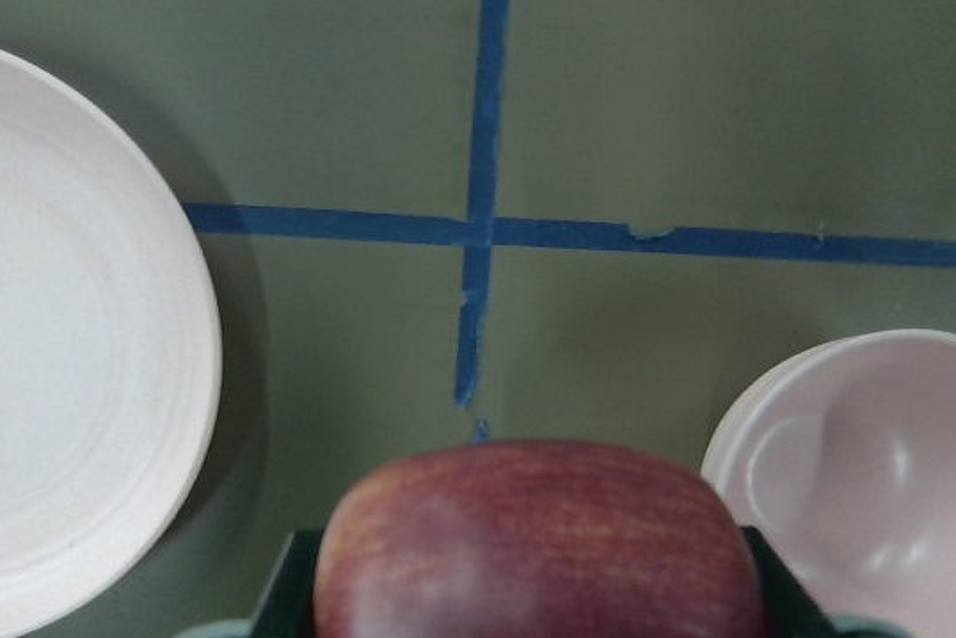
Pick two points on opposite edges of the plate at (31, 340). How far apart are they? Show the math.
Actual size ≈ 17.4 cm
Edges: (50, 75), (50, 622)
Size in pixels = 622 - 75 = 547 px
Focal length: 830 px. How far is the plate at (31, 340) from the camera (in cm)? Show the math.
Depth = focal length · actual size / size in pixels = 830 · 17.4 / 547 = 26.4 cm
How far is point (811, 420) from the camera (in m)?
0.31
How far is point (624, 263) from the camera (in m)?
0.30
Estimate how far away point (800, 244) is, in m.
0.30
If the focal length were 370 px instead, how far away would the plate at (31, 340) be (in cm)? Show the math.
Depth = focal length · actual size / size in pixels = 370 · 17.4 / 547 = 11.8 cm
